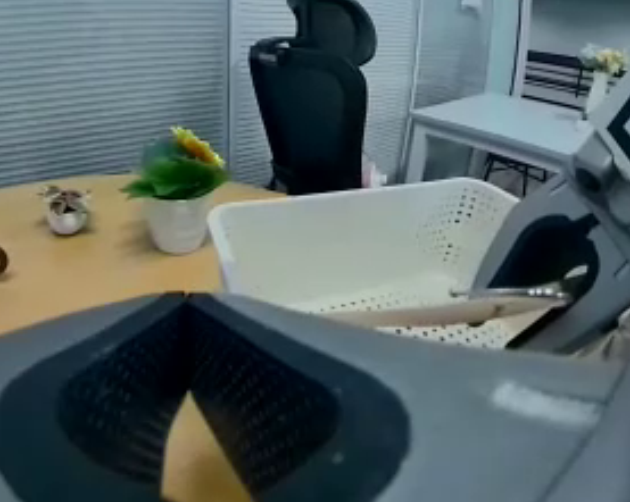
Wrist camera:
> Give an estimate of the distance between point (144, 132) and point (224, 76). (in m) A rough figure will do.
0.30
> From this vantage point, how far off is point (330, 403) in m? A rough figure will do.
0.07
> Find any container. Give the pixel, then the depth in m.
(360, 223), 0.41 meters
